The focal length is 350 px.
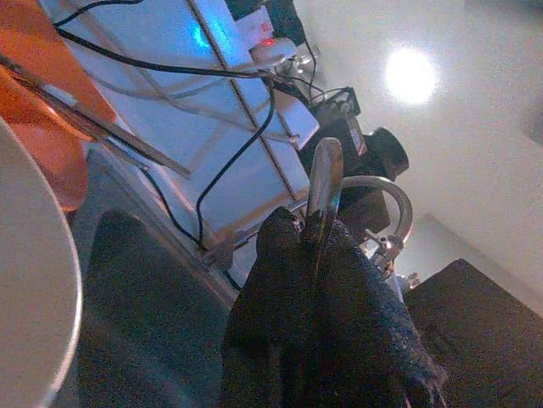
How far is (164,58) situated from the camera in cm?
42.1

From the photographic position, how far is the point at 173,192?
1.743 feet

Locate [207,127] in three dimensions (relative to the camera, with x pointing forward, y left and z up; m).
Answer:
(0.491, 0.091, 0.108)

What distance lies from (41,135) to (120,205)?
0.126 m

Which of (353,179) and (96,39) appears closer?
(96,39)

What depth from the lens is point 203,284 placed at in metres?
0.536

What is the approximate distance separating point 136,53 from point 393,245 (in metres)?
0.388

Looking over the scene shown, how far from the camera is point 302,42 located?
53.2 centimetres

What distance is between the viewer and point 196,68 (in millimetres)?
419

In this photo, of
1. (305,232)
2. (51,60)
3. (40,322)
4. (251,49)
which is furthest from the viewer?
(251,49)

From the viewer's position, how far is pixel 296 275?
6.7cm

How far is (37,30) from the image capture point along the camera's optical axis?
0.297 metres

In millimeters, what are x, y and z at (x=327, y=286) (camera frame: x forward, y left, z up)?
(68, -11, -17)

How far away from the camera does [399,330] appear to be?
2.30 inches

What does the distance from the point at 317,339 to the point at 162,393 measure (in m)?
0.602

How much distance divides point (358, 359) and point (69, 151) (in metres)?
0.328

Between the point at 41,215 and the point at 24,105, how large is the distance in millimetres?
140

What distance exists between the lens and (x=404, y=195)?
1.535 feet

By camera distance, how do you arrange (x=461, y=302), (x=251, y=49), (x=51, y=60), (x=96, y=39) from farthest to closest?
1. (x=461, y=302)
2. (x=251, y=49)
3. (x=96, y=39)
4. (x=51, y=60)

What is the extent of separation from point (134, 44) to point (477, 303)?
0.672m

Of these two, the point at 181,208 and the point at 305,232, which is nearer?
the point at 305,232

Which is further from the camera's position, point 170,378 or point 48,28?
point 170,378

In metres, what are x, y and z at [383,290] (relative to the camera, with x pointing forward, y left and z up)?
(0.065, -0.022, -0.017)
